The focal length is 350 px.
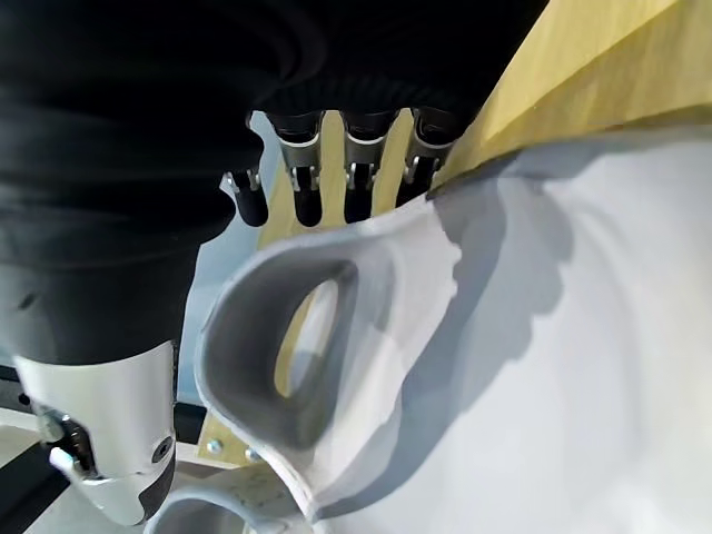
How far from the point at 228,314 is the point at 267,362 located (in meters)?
0.03

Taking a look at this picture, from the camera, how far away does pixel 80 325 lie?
0.211 ft

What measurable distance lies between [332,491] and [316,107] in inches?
4.58

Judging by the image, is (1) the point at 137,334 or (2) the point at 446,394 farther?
(2) the point at 446,394

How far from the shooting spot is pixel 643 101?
0.473ft

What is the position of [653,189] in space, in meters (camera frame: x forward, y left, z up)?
(0.102, -0.091, 0.027)

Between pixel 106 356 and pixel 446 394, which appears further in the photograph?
pixel 446 394

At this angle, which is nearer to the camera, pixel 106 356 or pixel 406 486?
pixel 106 356

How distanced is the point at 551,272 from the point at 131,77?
11.6cm

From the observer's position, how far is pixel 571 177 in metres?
0.11

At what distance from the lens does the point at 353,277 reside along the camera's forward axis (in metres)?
0.12

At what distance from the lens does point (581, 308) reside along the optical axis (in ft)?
0.35

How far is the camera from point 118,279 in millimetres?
62

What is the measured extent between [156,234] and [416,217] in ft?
0.28

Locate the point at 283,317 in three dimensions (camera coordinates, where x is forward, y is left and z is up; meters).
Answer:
(0.142, 0.023, -0.014)

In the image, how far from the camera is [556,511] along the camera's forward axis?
0.323 feet

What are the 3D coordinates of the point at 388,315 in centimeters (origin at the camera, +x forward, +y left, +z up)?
(12.4, -1.8, -1.1)

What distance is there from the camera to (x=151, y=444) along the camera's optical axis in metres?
0.09

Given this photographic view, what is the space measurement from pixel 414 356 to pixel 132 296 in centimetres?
8.6

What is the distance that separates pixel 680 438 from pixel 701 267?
47 millimetres

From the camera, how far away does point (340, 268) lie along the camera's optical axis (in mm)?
123
